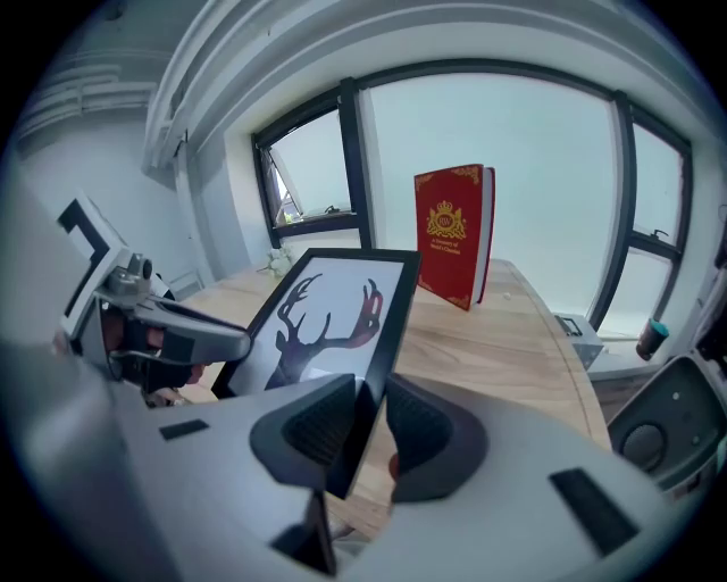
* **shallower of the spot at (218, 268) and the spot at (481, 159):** The spot at (481, 159)
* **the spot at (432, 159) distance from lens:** 77.8 centimeters
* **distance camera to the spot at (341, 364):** 12.2 centimeters
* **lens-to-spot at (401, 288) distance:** 14.3 centimeters
